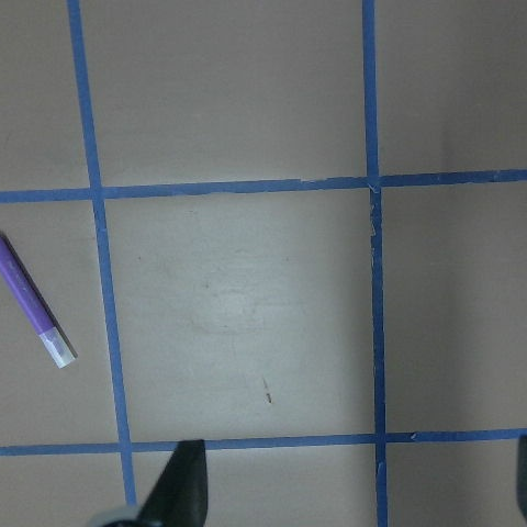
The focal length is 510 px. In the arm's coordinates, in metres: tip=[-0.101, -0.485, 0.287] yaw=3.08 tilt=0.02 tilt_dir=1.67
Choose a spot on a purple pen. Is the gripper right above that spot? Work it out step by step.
Purple pen: at (0, 253)
Spot straight below the gripper: (334, 285)
Offset right in the image ≈ -0.290 m
Offset up in the image ≈ 0.036 m
Image right, in the arm's axes = (cos(yaw), sin(yaw)) = (cos(3.08), sin(3.08)) = (-0.998, 0.062)
Image up, in the arm's axes = (-sin(yaw), cos(yaw)) = (-0.062, -0.998)
Move = offset right × image right + offset up × image up = -0.290 × (-0.998, 0.062) + 0.036 × (-0.062, -0.998) = (0.287, -0.054) m
New position = tip + move = (-0.101, -0.485) + (0.287, -0.054) = (0.186, -0.539) m
Distance to move = √(0.287² + (-0.054)²) = 0.292 m
Lined up (within 0.02 m)? 0.292 ≥ 0.02, so no
